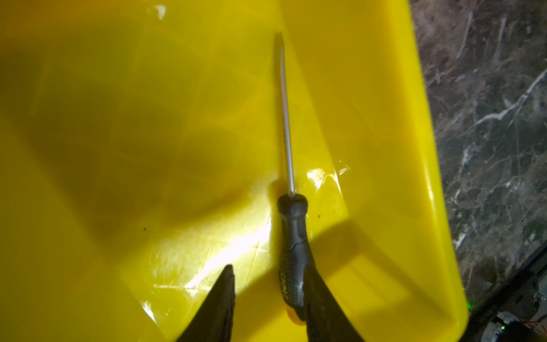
Along the gripper's pointing direction, the bin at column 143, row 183 lies ahead of the fingertips by 35mm.
Distance from the claw tips to the screwdriver is estimated at 26mm.
From the wrist cam's viewpoint, getting the tool on the bin means going up.
To center on the bin, the arm must translate left.
